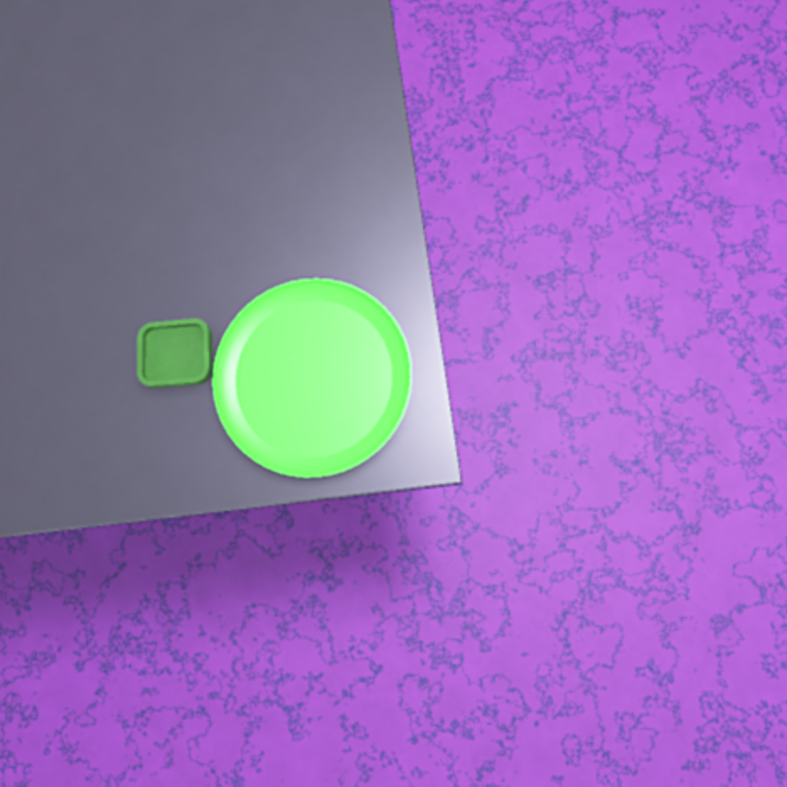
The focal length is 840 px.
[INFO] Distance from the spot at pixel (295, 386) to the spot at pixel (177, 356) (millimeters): 180
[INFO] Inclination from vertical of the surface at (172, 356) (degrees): 90
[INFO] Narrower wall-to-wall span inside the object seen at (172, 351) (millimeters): 80
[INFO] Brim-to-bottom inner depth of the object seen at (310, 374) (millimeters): 15
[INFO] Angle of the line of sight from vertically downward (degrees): 11
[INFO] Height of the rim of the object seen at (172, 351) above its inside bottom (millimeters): 13
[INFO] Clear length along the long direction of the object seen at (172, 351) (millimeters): 92
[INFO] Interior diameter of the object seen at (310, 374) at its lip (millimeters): 274
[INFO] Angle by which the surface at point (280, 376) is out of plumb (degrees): 90
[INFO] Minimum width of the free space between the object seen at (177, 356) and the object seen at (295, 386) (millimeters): 9
